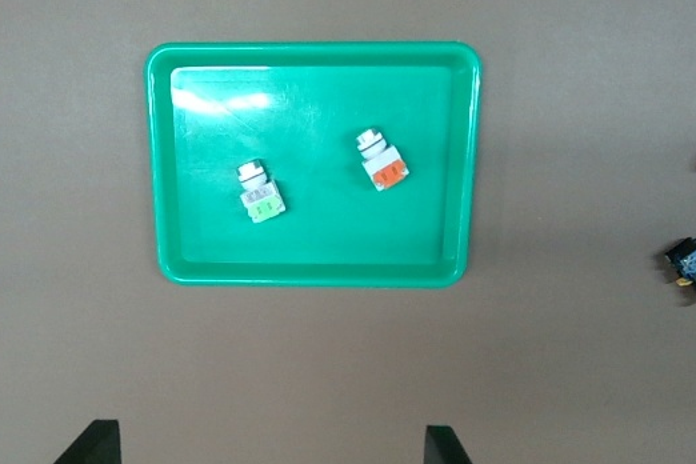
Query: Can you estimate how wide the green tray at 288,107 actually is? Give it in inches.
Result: The green tray at 288,107: about 13.3in.
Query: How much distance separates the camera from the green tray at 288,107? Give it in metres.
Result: About 0.546m.
